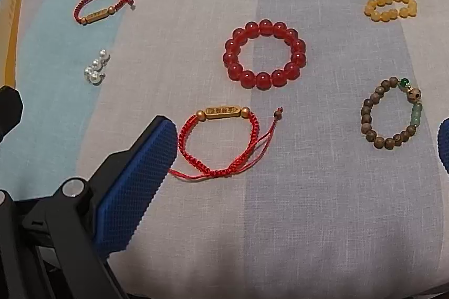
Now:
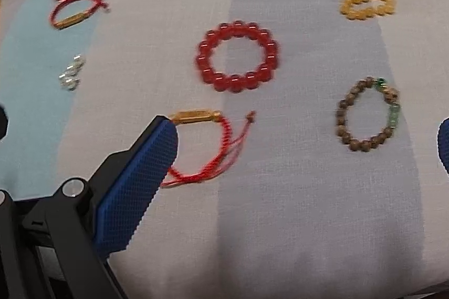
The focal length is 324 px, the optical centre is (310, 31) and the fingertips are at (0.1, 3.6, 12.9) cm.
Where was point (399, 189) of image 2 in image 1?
[420, 186]
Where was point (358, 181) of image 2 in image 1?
[381, 177]
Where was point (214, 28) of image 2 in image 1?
[242, 26]
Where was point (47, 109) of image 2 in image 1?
[72, 104]
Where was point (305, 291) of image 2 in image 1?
[327, 285]
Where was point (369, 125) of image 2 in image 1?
[393, 123]
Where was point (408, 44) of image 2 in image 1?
[430, 45]
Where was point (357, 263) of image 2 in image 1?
[378, 258]
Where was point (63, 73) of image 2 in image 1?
[88, 68]
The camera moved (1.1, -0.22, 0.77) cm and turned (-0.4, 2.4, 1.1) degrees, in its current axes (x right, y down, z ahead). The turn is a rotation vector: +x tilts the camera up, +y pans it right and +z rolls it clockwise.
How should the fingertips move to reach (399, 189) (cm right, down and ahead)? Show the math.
Match in image 1: (420, 186)
Lens distortion: too large to triangulate
Depth ≈ 21.2 cm
Right of the camera ≈ 6.6 cm
Down from the camera ≈ 11.7 cm
From the fingertips = (right, down, depth) - fingertips = (6.6, 11.7, 21.2) - (0.1, 3.6, 12.9) = (6.5, 8.1, 8.3) cm
Between the fingers? no
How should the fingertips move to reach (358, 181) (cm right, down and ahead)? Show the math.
Match in image 1: (381, 177)
Lens distortion: too large to triangulate
Depth ≈ 21.7 cm
Right of the camera ≈ 3.5 cm
Down from the camera ≈ 11.0 cm
From the fingertips = (right, down, depth) - fingertips = (3.5, 11.0, 21.7) - (0.1, 3.6, 12.9) = (3.4, 7.4, 8.8) cm
Between the fingers? no
